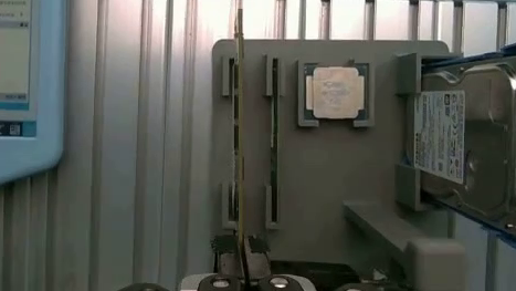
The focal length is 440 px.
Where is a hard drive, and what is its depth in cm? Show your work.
Location: (484, 152)
Edge pixels: (483, 222), (487, 59)
Size in the image = √((487 - 483)² + (222 - 59)²) = 163 px
Actual size ≈ 10.1 cm
Distance from the camera = focal length · actual size / size in the image = 440 · 10.1 / 163 = 27.3 cm
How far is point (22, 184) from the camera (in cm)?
39.1
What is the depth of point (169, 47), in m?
0.391
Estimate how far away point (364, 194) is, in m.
0.381
